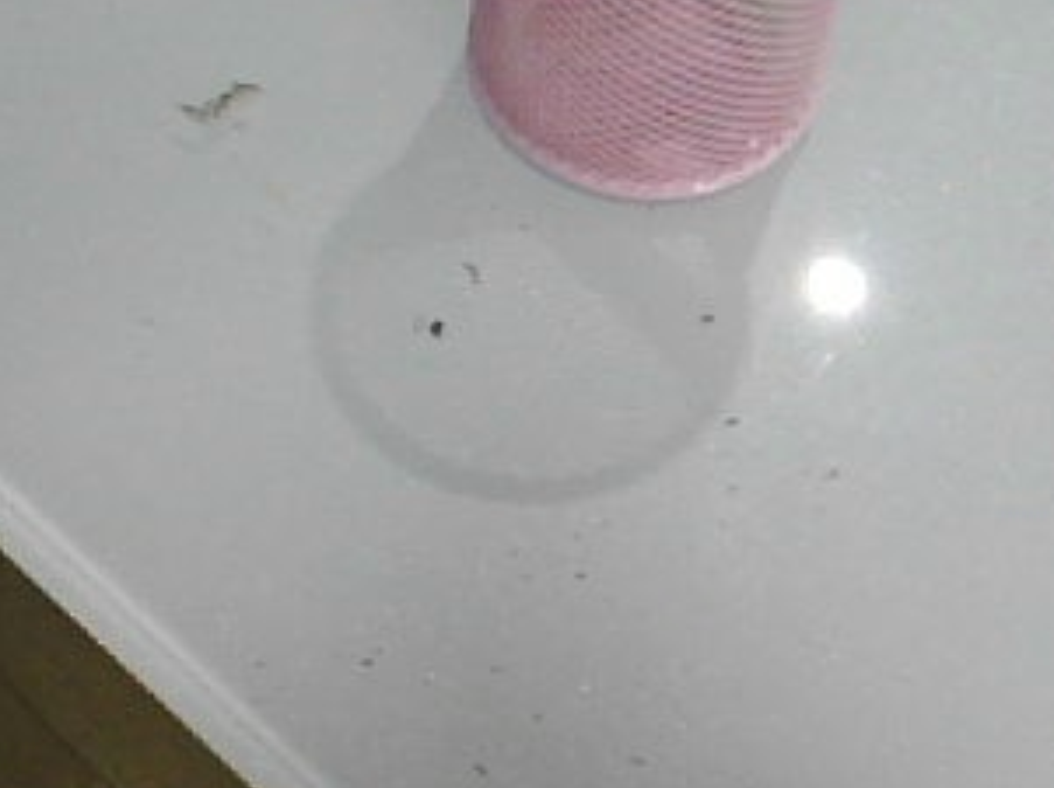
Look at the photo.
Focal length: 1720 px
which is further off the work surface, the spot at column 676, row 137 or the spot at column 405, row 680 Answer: spot at column 676, row 137
